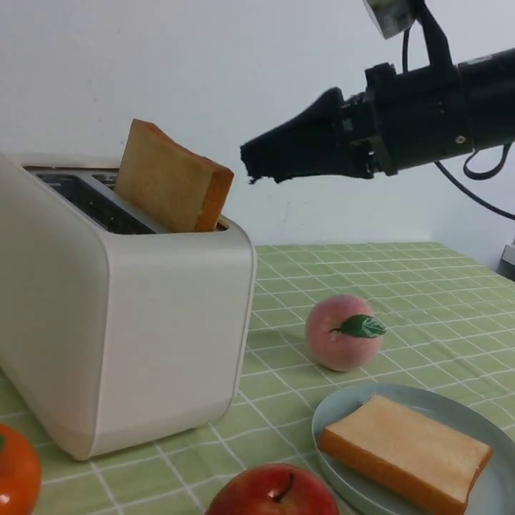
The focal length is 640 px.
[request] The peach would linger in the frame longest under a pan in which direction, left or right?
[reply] Right
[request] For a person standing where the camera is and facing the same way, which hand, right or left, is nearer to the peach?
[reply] Right
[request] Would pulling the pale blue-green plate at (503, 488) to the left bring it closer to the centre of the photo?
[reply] Yes
